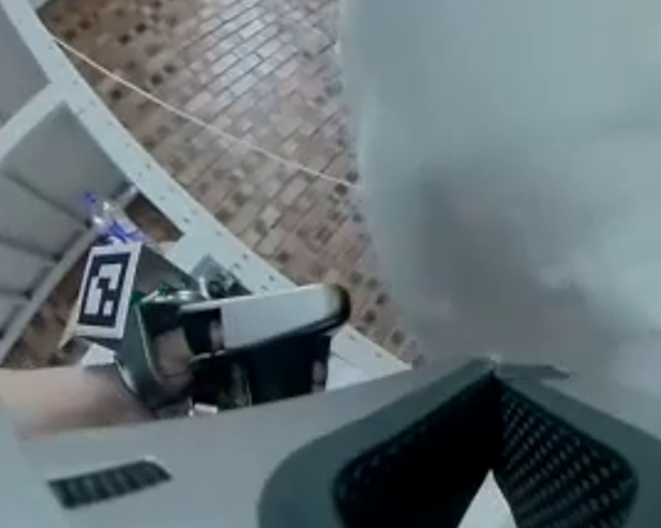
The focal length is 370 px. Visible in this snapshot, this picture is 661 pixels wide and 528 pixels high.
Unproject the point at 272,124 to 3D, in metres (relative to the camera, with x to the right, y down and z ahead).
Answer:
(-0.241, -0.511, 1.425)

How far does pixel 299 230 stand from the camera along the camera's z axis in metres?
1.40

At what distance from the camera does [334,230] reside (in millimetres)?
1419

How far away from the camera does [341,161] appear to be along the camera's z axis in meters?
1.46

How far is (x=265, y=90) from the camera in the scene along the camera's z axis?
1433mm

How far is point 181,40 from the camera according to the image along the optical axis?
139.6 centimetres

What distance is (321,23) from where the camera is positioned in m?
1.51

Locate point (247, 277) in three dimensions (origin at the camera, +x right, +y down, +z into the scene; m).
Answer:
(-0.147, 0.025, 0.721)

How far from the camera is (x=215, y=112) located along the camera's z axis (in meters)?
1.40

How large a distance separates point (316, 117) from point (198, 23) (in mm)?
641

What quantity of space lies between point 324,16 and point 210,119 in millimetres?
697

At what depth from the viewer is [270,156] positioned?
141.1cm

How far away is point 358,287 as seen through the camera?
140.8 cm

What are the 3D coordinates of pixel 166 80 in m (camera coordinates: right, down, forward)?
(-0.661, -0.641, 1.374)
